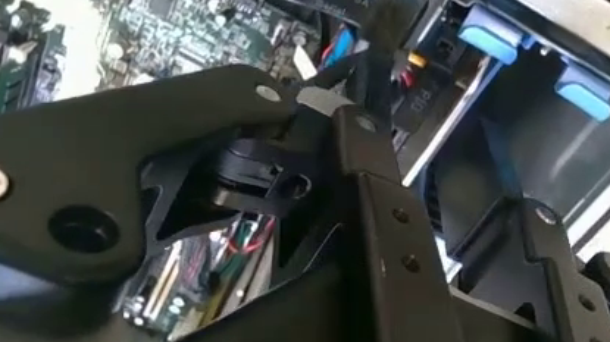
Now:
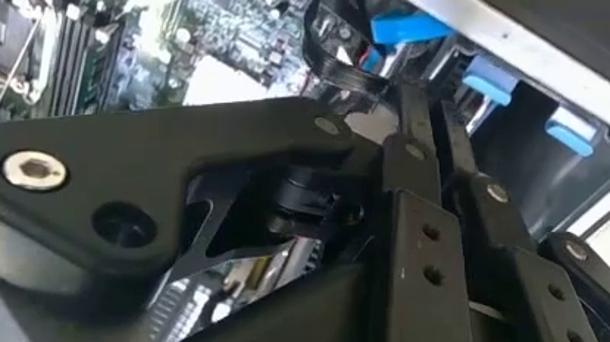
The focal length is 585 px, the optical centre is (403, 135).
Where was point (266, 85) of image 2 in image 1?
hidden
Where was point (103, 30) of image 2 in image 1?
[19, 48]
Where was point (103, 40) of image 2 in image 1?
[19, 59]
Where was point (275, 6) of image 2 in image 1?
[220, 13]
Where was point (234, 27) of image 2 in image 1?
[174, 40]
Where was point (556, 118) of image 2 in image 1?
[567, 77]
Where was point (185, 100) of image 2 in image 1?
hidden
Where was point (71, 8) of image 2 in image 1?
out of view
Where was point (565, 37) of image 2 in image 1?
out of view
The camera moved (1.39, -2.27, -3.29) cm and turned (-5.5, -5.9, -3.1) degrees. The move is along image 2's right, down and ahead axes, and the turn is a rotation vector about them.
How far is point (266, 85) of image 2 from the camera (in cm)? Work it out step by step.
In image 1: hidden, so can't triangulate
Estimated depth ≈ 37.1 cm
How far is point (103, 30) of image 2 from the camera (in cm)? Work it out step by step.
In image 1: (19, 48)
Lens distortion: small
With the camera's turn undone = (19, 48) rotated by (5.5, 5.9, 3.1) degrees = (100, -22)
Parallax in y = -22 - 30 = -52 px
Pixels from centre = -22 - 135 = -157 px
Depth = (focal length · move down - pixels from centre · move ahead) / parallax = (585 · (-2.27) - (-157) · (-3.29)) / (-52) = (-1327.95 - 516.53) / (-52) = -1844.48 / (-52) = 35.5 cm
